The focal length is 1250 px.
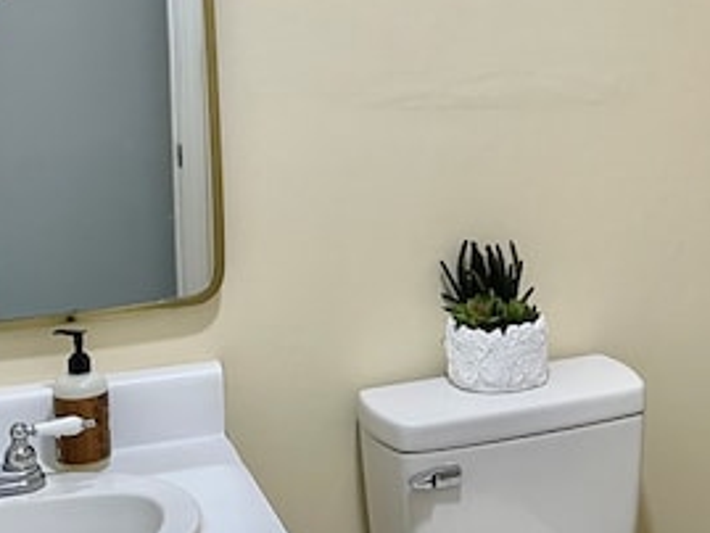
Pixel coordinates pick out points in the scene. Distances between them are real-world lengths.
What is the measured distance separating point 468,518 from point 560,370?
0.27 metres

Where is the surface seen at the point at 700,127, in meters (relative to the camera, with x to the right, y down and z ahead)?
(0.55, -0.22, 1.95)

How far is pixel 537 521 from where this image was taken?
178cm

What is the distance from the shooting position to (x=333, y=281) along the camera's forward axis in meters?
1.81

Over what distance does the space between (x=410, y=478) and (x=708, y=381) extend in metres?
0.61

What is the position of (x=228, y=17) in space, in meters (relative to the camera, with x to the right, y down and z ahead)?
(-0.17, -0.33, 1.69)

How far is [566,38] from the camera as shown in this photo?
6.05ft

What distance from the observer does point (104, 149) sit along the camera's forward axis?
5.52 feet

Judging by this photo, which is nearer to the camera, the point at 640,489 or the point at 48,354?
the point at 48,354

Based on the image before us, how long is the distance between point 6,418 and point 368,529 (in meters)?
0.56

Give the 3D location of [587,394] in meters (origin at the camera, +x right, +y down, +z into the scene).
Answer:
(0.33, 0.18, 1.78)

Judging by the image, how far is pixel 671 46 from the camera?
1.90m

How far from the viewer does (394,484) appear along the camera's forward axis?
175cm

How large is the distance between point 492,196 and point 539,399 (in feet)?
1.03

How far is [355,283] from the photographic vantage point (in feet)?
5.98

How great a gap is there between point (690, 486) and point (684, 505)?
0.11 feet

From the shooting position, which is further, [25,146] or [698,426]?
[698,426]

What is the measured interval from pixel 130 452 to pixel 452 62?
696mm

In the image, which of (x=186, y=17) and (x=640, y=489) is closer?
(x=186, y=17)

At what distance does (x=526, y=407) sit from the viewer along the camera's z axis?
1.74 m

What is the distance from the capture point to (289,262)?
1785mm
